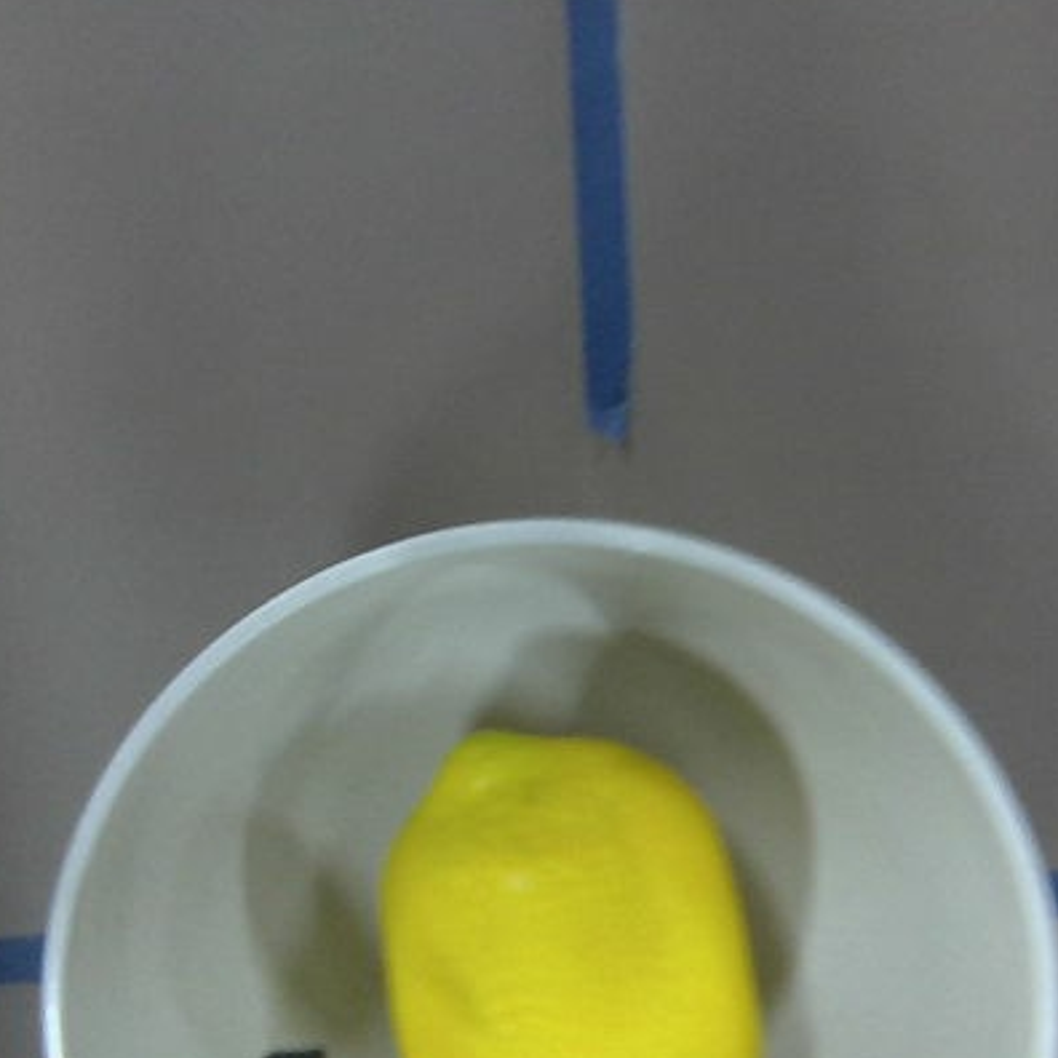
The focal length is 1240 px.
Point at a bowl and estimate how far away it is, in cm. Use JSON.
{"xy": [215, 907], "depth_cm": 22.3}
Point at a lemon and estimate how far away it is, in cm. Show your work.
Position in the image: (559, 912)
Opposite edges: (392, 1000), (750, 960)
Size in pixels = √((750 − 392)² + (1000 − 960)²) = 360 px
Real size ≈ 6.0 cm
Depth = focal length × real size ÷ size in pixels = 1240 × 6.0 ÷ 360 = 20.7 cm
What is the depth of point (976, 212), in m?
0.233
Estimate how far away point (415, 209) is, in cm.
23.6
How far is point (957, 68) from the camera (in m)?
0.229
